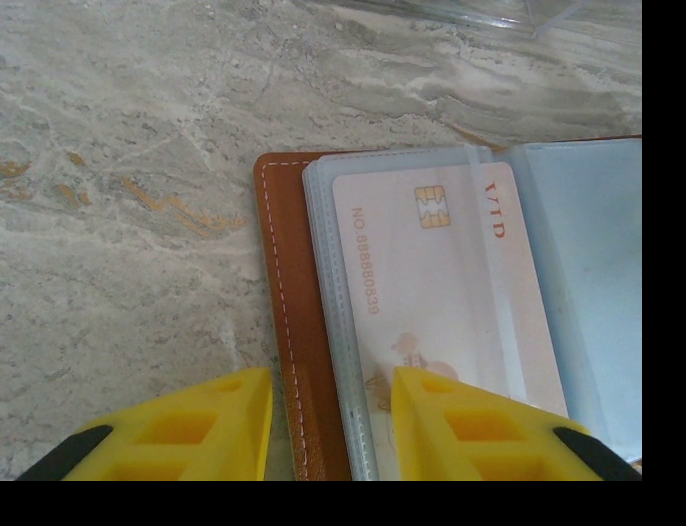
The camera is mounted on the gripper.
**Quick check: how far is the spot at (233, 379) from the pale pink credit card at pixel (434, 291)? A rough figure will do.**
54 mm

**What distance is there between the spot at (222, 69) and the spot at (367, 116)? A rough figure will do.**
46 mm

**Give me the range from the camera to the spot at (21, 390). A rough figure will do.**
87 mm

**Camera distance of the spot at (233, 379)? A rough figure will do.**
82 mm

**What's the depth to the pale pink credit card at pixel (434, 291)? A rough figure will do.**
102 mm

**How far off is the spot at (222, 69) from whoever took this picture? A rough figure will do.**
114 mm

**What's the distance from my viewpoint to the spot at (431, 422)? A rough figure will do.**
64 mm

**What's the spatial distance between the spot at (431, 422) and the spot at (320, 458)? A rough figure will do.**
43 mm

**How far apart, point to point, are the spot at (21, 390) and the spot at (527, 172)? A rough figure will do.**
144 mm

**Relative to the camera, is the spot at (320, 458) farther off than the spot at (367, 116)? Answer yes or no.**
no

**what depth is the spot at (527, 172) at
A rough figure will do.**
119 mm

